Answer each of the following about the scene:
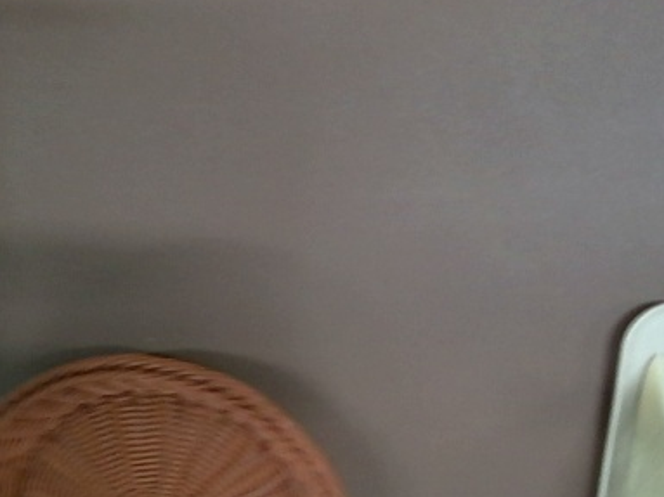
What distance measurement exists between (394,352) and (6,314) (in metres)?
0.28

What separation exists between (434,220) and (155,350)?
220 mm

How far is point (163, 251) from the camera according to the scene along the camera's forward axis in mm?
475

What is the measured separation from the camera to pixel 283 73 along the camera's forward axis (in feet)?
1.52

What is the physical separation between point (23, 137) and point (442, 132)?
0.29 metres

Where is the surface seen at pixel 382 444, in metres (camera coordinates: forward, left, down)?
(0.486, -0.037, 0.145)

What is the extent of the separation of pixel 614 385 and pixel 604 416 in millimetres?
24

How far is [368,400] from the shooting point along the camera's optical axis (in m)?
0.48

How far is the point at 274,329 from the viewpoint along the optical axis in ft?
1.57

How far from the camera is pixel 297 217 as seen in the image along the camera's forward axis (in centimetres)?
47.2

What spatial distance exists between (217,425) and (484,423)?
195mm

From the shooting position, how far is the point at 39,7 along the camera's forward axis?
46.3 cm

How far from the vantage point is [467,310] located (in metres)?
0.48

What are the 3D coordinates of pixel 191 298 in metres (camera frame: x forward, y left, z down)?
(0.478, 0.101, 0.036)

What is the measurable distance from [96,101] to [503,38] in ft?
0.91

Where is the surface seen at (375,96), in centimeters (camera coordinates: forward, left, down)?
(46.4, -2.9, -10.1)

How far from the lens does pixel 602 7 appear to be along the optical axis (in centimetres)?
45.7

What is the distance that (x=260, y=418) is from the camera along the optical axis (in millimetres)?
433
